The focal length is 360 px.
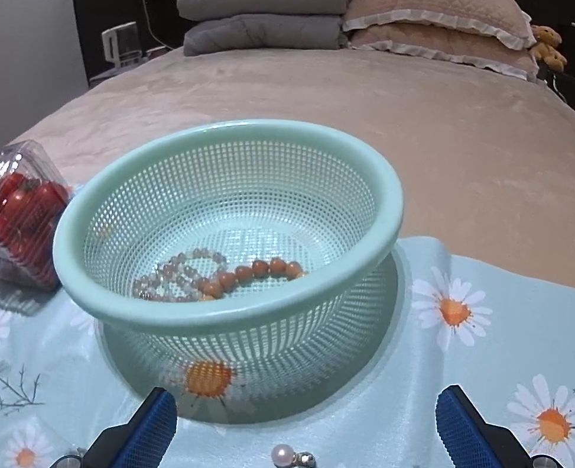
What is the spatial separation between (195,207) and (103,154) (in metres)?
0.261

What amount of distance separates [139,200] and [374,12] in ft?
3.890

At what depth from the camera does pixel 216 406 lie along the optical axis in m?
0.175

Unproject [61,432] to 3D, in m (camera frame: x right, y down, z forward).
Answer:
(-0.135, 0.109, 0.159)

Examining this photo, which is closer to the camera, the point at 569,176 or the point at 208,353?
the point at 208,353

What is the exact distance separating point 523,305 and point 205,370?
213 mm

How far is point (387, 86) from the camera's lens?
67.5 centimetres

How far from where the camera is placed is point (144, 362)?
0.199m

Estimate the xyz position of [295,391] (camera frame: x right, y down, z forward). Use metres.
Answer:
(0.004, 0.083, 0.180)

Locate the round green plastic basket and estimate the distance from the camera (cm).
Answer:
[362, 255], 15.3 cm

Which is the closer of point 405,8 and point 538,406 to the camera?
point 538,406

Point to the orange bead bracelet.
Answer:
(252, 275)

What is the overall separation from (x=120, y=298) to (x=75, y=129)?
646 millimetres

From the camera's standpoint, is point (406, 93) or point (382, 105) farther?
point (406, 93)

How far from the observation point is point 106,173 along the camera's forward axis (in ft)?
0.786

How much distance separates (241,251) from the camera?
0.274 m

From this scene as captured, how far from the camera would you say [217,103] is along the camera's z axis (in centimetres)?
59.4

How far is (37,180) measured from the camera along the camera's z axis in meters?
0.226

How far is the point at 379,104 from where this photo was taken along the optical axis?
563 millimetres
